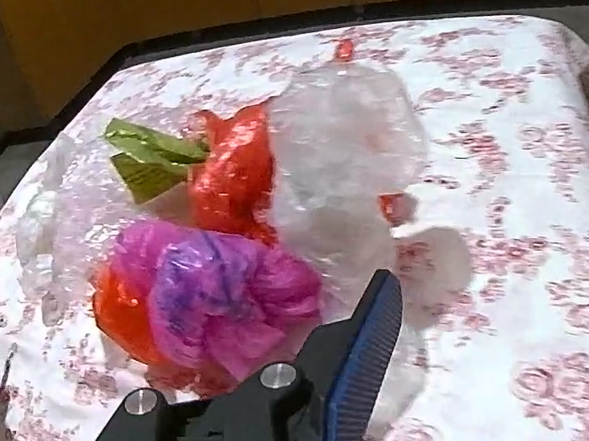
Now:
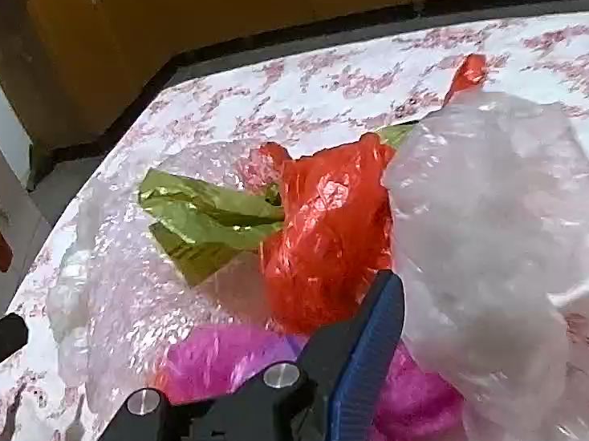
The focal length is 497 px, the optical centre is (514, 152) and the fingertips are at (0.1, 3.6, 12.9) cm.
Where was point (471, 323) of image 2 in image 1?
[318, 210]
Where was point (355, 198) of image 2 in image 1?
[258, 138]
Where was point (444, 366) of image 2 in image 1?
[301, 246]
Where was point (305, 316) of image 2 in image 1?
[215, 220]
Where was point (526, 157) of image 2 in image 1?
[368, 107]
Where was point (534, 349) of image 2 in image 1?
[364, 238]
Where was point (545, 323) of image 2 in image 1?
[372, 222]
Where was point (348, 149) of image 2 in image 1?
[257, 106]
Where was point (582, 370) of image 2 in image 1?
[419, 281]
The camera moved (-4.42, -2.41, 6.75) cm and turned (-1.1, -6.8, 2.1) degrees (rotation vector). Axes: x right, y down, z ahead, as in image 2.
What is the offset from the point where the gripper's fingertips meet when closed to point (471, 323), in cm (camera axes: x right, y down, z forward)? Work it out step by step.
Match in image 1: (318, 210)
Lens distortion: large, but it mostly cancels out here
Corrected for the turn = (318, 210) rotated by (1.1, 6.8, -2.1) degrees = (386, 204)
Shift in y = 204 - 323 = -119 px
Pixels from centre = 204 - 152 = 52 px
Depth = (focal length * move down - pixels from centre * move ahead) / shift = (497 * (-2.41) - 52 * 6.75) / (-119) = (-1197.77 - 351) / (-119) = -1548.77 / (-119) = 13.0 cm
Right of the camera: about -1.2 cm
Down from the camera: about 4.7 cm
Offset = (right, down, depth) - fingertips = (-1.2, 4.7, 13.0) - (0.1, 3.6, 12.9) = (-1.3, 1.1, 0.1) cm
Would closing now pinch that exact spot? maybe
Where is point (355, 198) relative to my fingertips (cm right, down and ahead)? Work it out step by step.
Match in image 1: (258, 138)
Lens distortion: large, but it mostly cancels out here
Corrected for the turn = (258, 138) rotated by (1.1, 6.8, -2.1) degrees = (328, 137)
Shift in y = 137 - 198 = -61 px
Pixels from centre = 137 - 152 = -15 px
Depth = (focal length * move down - pixels from centre * move ahead) / shift = (497 * (-2.41) - (-15) * 6.75) / (-61) = (-1197.77 - (-101.25)) / (-61) = -1096.52 / (-61) = 18.0 cm
Right of the camera: about -6.0 cm
Down from the camera: about 1.7 cm
Offset = (right, down, depth) - fingertips = (-6.0, 1.7, 18.0) - (0.1, 3.6, 12.9) = (-6.1, -1.9, 5.1) cm
Would closing now pinch that exact spot? no
